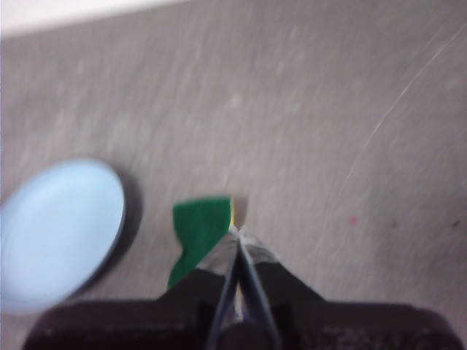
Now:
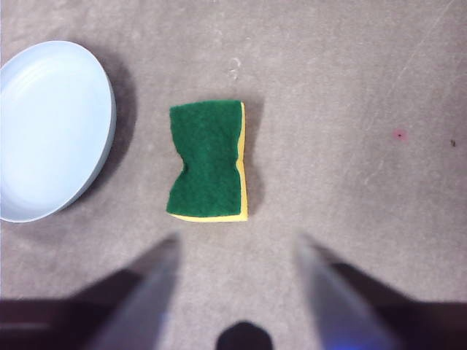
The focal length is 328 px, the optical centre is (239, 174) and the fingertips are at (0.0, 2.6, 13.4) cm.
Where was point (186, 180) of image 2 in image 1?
[184, 261]
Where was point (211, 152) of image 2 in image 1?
[206, 239]
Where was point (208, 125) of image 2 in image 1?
[203, 219]
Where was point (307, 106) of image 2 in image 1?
[282, 202]
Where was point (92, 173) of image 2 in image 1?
[98, 264]
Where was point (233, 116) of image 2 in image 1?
[224, 209]
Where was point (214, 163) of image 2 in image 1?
[209, 246]
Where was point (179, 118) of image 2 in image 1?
[180, 215]
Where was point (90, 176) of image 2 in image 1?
[96, 266]
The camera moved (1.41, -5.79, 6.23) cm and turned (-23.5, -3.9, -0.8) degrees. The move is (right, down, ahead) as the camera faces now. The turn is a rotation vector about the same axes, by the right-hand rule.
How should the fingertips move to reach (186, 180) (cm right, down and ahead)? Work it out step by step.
In image 1: (184, 261)
Lens distortion: small
Corrected for the turn = (184, 261) rotated by (23.5, 3.9, 0.8) degrees = (208, 123)
Parallax in y = 123 - 180 = -57 px
Pixels from centre = 123 - 174 = -51 px
Depth = (focal length × move down - pixels from centre × move ahead) / parallax = (328 × (-5.79) - (-51) × 6.23) / (-57) = (-1899.12 - (-317.73)) / (-57) = -1581.39 / (-57) = 27.7 cm
Right of the camera = (x - centre x) × depth / focal length = (186 - 239) × 27.7 / 328 = -4.5 cm
Down from the camera = (y - centre y) × depth / focal length = (180 - 174) × 27.7 / 328 = 0.5 cm
Offset = (right, down, depth) - fingertips = (-4.5, 0.5, 27.7) - (0.0, 2.6, 13.4) = (-4.5, -2.1, 14.3) cm
Between the fingers? no
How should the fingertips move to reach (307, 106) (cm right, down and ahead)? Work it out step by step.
In image 1: (282, 202)
Lens distortion: small
Corrected for the turn = (282, 202) rotated by (23.5, 3.9, 0.8) degrees = (309, 64)
Parallax in y = 64 - 106 = -42 px
Pixels from centre = 64 - 174 = -110 px
Depth = (focal length × move down - pixels from centre × move ahead) / parallax = (328 × (-5.79) - (-110) × 6.23) / (-42) = (-1899.12 - (-685.3)) / (-42) = -1213.82 / (-42) = 28.9 cm
Right of the camera = (x - centre x) × depth / focal length = (307 - 239) × 28.9 / 328 = 6.0 cm
Down from the camera = (y - centre y) × depth / focal length = (106 - 174) × 28.9 / 328 = -6.0 cm
Offset = (right, down, depth) - fingertips = (6.0, -6.0, 28.9) - (0.0, 2.6, 13.4) = (6.0, -8.6, 15.5) cm
Between the fingers? no
